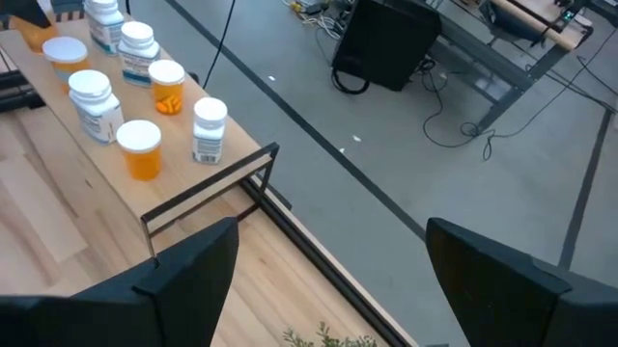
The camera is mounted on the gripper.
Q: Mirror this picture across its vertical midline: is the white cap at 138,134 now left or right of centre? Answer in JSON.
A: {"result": "right"}
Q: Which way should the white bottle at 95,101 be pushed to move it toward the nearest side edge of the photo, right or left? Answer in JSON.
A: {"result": "left"}
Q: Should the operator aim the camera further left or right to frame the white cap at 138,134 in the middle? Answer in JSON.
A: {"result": "left"}
